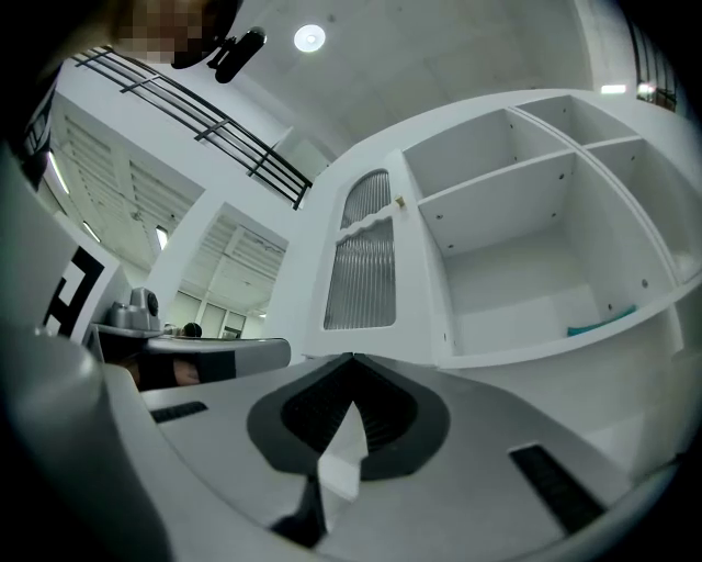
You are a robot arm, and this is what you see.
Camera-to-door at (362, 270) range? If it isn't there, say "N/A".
Approximately 358 mm

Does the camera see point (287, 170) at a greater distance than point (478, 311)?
Yes

